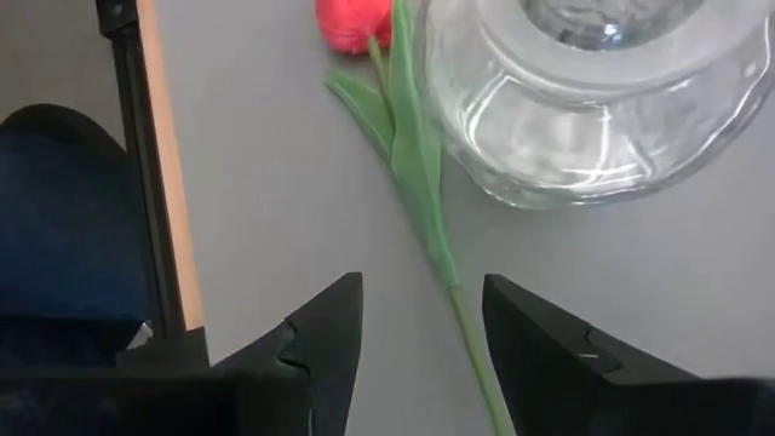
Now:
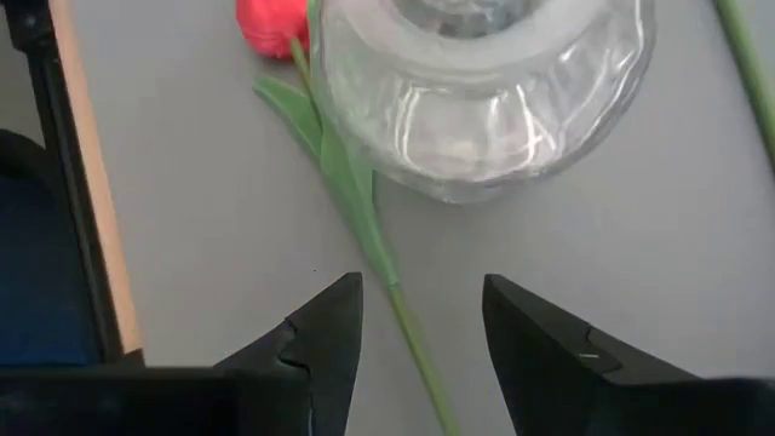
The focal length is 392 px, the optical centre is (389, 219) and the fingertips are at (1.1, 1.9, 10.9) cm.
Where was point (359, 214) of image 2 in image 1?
[426, 213]
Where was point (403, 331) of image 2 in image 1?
[462, 333]
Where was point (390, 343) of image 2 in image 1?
[447, 344]
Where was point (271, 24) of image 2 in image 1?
[352, 21]
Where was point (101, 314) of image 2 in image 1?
[165, 292]
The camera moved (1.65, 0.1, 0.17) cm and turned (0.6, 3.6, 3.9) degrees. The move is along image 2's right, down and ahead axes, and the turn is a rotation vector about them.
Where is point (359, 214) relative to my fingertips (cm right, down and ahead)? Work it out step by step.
Match in image 1: (426, 213)
Lens distortion: small
With the camera's turn undone = (426, 213) rotated by (-0.6, -3.6, -3.9) degrees = (401, 215)
Parallax in x = 401 - 359 = 42 px
Pixels from centre = 401 - 389 = 12 px
Depth = (focal length · move right - pixels from centre · move ahead) / parallax = (392 · 1.65 - 12 · 0.17) / 42 = (646.8 - 2.04) / 42 = 644.76 / 42 = 15.4 cm
Right of the camera = (x - centre x) · depth / focal length = (359 - 389) · 15.4 / 392 = -1.2 cm
Down from the camera = (y - centre y) · depth / focal length = (214 - 219) · 15.4 / 392 = -0.2 cm
From the fingertips = (right, down, depth) - fingertips = (-1.2, -0.2, 15.4) - (1.1, 1.9, 10.9) = (-2.3, -2.1, 4.5) cm
Would the fingertips close on that exact spot? no
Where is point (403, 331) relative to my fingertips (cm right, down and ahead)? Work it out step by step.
Match in image 1: (462, 333)
Lens distortion: small
With the camera's turn undone = (462, 333) rotated by (-0.6, -3.6, -3.9) degrees = (445, 332)
Parallax in x = 445 - 403 = 42 px
Pixels from centre = 445 - 389 = 56 px
Depth = (focal length · move right - pixels from centre · move ahead) / parallax = (392 · 1.65 - 56 · 0.17) / 42 = (646.8 - 9.52) / 42 = 637.28 / 42 = 15.2 cm
Right of the camera = (x - centre x) · depth / focal length = (403 - 389) · 15.2 / 392 = 0.5 cm
Down from the camera = (y - centre y) · depth / focal length = (331 - 219) · 15.2 / 392 = 4.3 cm
From the fingertips = (right, down, depth) - fingertips = (0.5, 4.3, 15.2) - (1.1, 1.9, 10.9) = (-0.6, 2.4, 4.3) cm
Would the fingertips close on that exact spot? no
